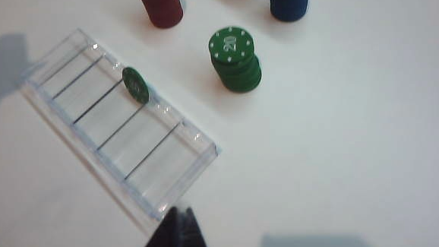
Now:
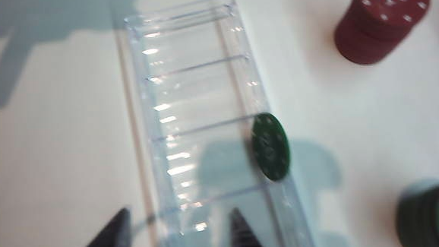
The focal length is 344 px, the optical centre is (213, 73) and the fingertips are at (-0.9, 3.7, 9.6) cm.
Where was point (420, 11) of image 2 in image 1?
out of view
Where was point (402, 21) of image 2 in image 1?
out of view
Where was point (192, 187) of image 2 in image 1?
[103, 133]
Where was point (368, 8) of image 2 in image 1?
out of view
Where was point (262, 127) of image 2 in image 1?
[127, 78]
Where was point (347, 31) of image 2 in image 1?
[150, 11]
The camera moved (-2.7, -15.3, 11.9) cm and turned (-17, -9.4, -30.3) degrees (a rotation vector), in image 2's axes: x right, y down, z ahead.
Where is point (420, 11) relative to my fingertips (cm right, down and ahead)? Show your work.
In image 1: out of view, so can't triangulate
Estimated depth ≈ 18.7 cm
Right of the camera = (x - centre x) * depth / focal length = (420 - 213) * 18.7 / 344 = 11.3 cm
Down from the camera = (y - centre y) * depth / focal length = (11 - 73) * 18.7 / 344 = -3.4 cm
Offset = (right, down, depth) - fingertips = (11.3, -3.4, 18.7) - (-0.9, 3.7, 9.6) = (12.2, -7.1, 9.1) cm
Between the fingers? no
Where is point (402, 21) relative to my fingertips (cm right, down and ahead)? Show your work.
In image 1: out of view, so can't triangulate
Estimated depth ≈ 18.6 cm
Right of the camera = (x - centre x) * depth / focal length = (402 - 213) * 18.6 / 344 = 10.2 cm
Down from the camera = (y - centre y) * depth / focal length = (21 - 73) * 18.6 / 344 = -2.8 cm
Offset = (right, down, depth) - fingertips = (10.2, -2.8, 18.6) - (-0.9, 3.7, 9.6) = (11.1, -6.5, 9.0) cm
Between the fingers? no
